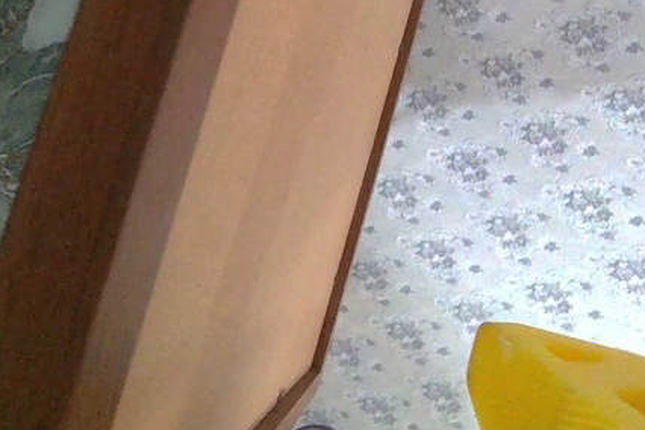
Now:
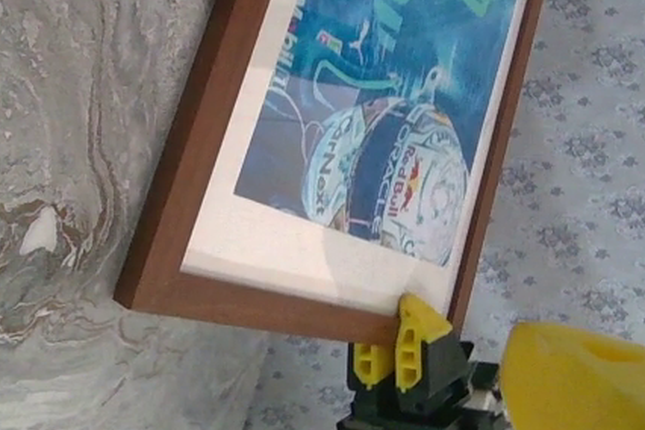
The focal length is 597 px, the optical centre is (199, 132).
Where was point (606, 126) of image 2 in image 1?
out of view
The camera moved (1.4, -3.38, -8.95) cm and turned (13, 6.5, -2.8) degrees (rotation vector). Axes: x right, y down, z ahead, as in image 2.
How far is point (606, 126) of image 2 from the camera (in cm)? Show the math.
Same point in image 1: out of view, so can't triangulate
Estimated depth ~ 69.7 cm
